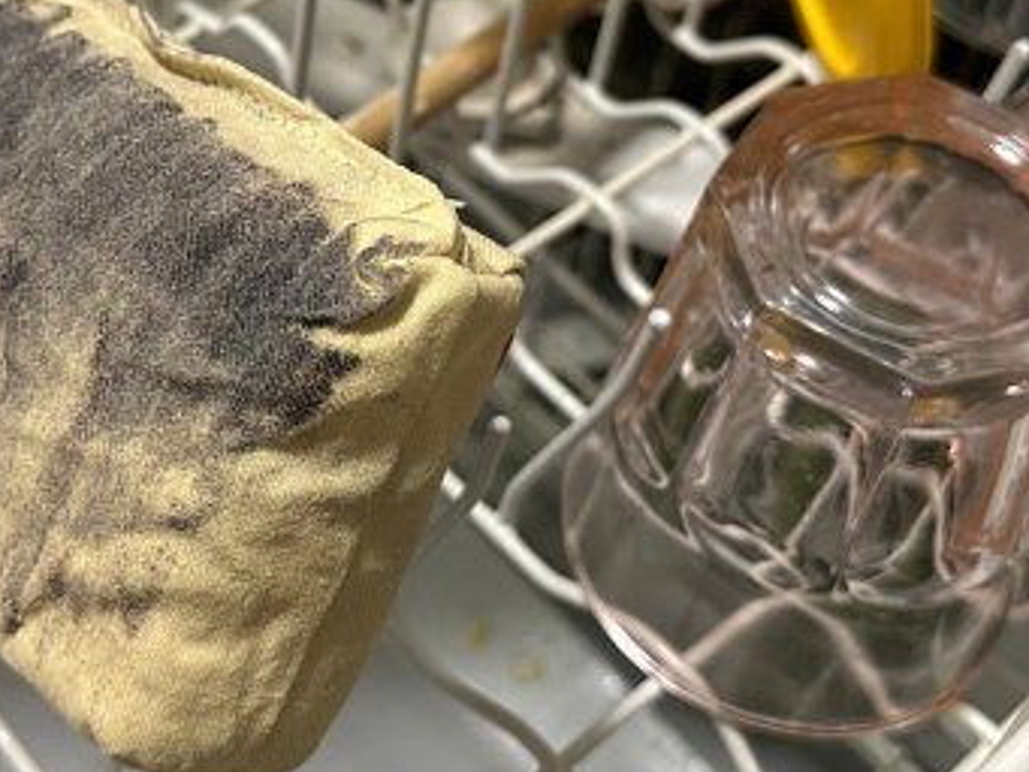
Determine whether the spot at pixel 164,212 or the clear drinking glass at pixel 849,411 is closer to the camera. The spot at pixel 164,212.
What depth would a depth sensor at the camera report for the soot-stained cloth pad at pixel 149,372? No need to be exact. 246mm.
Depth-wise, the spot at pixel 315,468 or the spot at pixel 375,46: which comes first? The spot at pixel 315,468.
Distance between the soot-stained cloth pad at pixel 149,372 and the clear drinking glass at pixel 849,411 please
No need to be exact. 110mm.
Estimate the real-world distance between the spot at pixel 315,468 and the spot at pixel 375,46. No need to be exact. 192mm.
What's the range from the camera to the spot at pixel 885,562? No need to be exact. 311mm.
